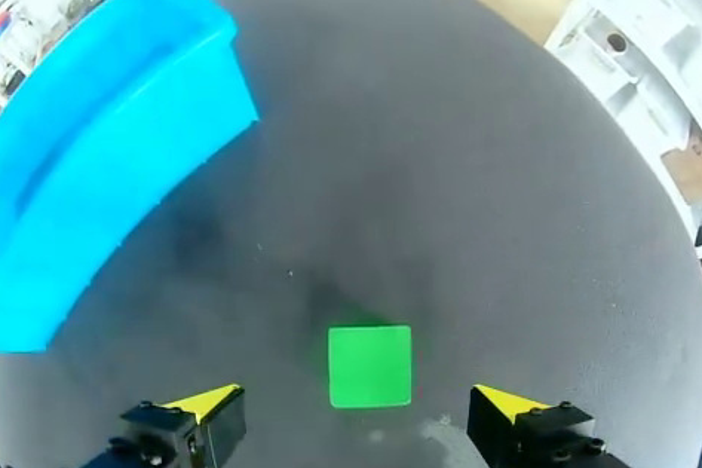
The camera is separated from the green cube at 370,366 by 107 millimetres.
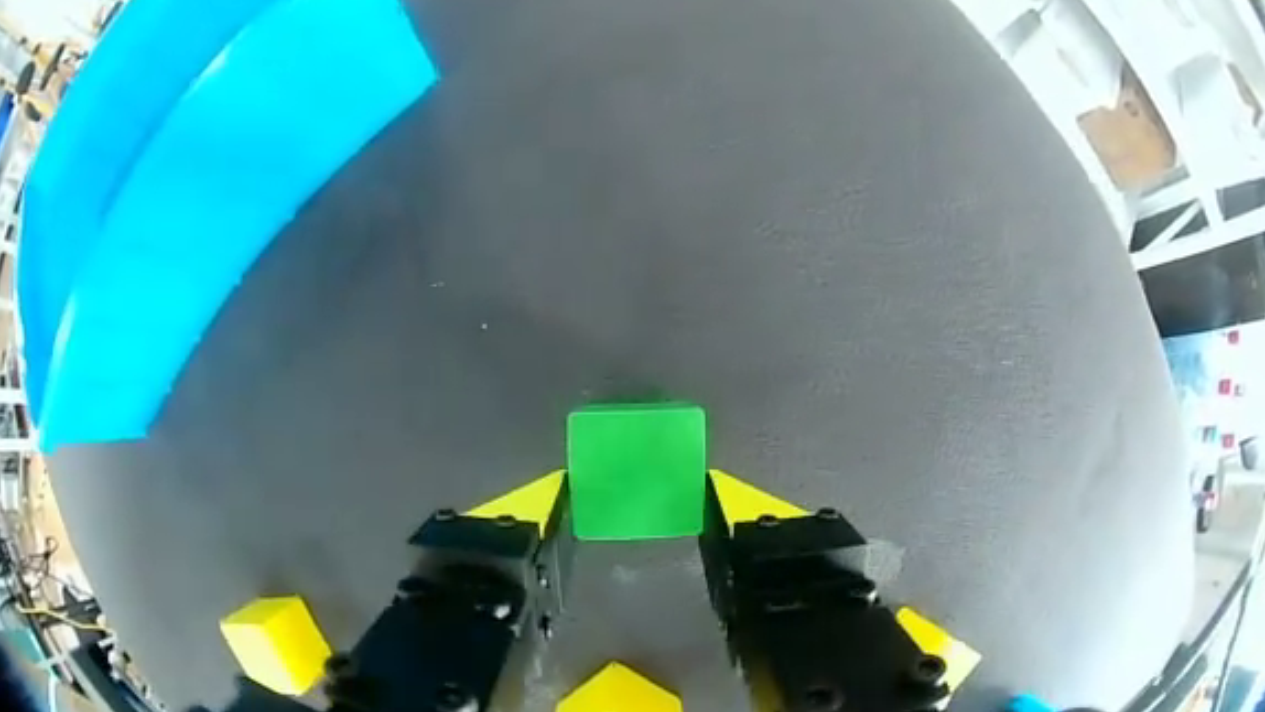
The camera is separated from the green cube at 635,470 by 93 millimetres.
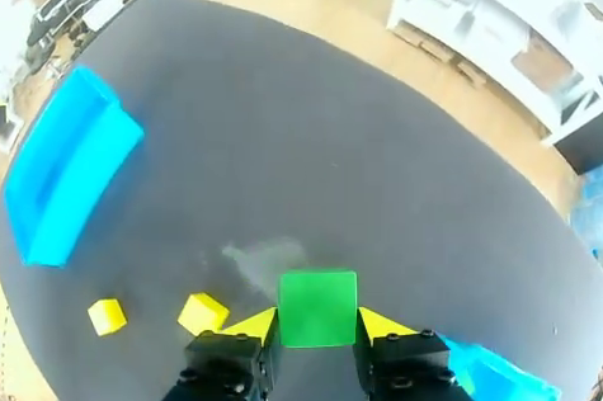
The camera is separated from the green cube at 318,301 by 92 millimetres.
